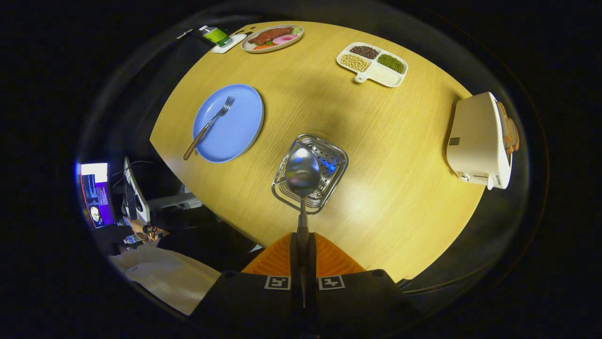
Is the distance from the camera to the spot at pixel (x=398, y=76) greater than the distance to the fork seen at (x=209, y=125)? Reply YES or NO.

NO

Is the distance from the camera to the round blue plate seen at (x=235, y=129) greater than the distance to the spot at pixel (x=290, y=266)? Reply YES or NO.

YES

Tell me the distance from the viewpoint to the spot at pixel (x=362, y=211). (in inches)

10.3in

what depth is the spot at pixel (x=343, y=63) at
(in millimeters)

241mm

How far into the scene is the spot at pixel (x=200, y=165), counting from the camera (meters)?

0.335m

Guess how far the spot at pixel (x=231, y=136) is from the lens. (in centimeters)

30.3cm

